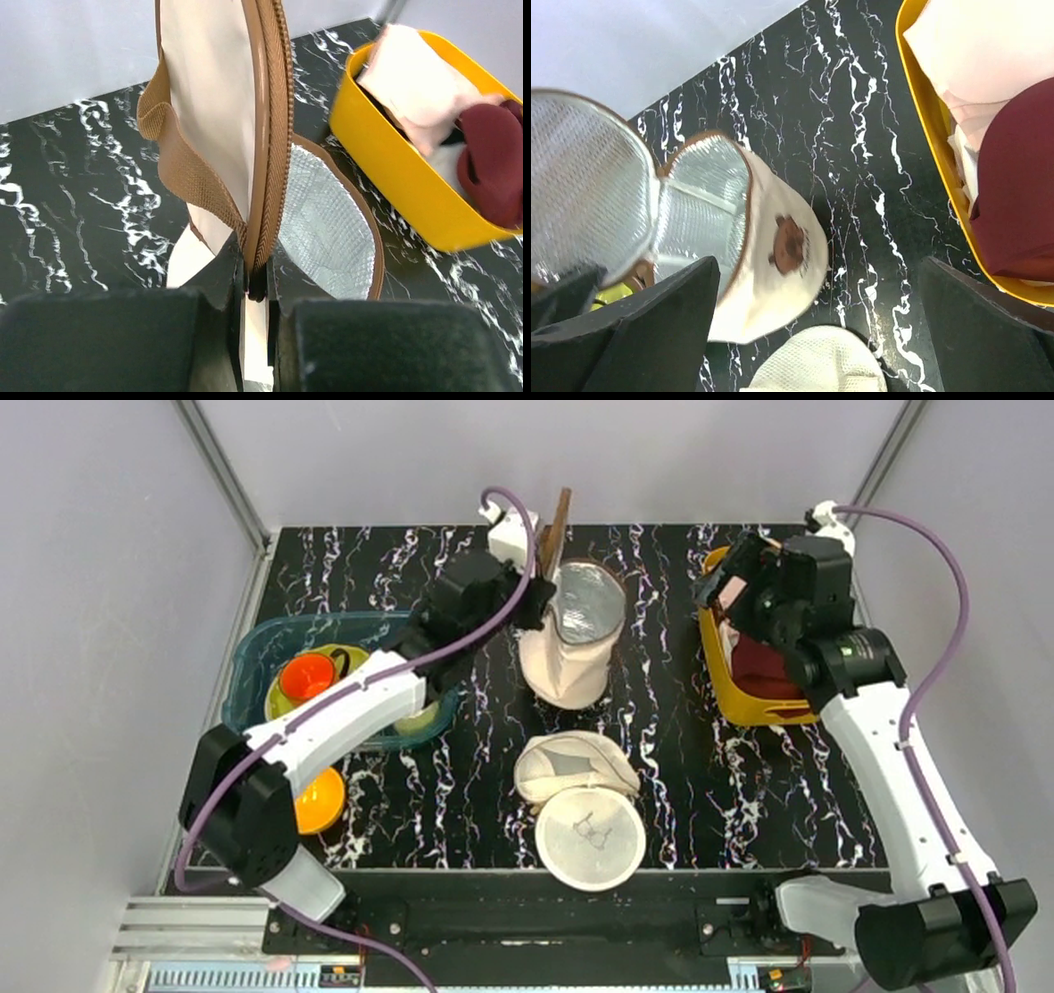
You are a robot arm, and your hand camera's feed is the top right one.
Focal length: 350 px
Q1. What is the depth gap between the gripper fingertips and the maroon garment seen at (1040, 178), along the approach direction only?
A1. 3.5 inches

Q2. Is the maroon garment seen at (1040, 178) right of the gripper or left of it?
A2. right

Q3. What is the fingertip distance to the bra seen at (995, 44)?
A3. 9.8 inches

